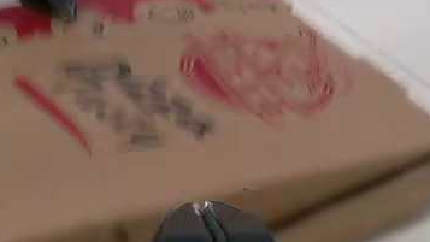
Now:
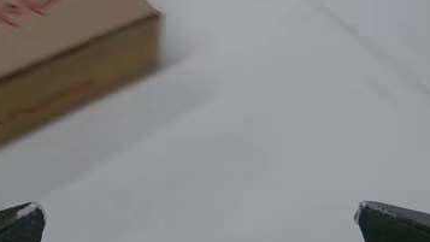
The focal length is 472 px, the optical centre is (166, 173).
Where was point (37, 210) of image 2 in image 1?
on the gripper
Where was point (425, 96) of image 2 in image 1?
out of view
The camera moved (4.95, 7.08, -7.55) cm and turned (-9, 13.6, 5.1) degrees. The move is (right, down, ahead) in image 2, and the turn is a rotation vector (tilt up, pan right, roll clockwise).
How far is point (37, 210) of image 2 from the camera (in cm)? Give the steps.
In image 1: it moves with the camera, so can't triangulate
Estimated depth ≈ 10.0 cm
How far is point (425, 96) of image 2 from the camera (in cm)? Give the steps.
In image 1: out of view, so can't triangulate
Estimated depth ≈ 29.2 cm
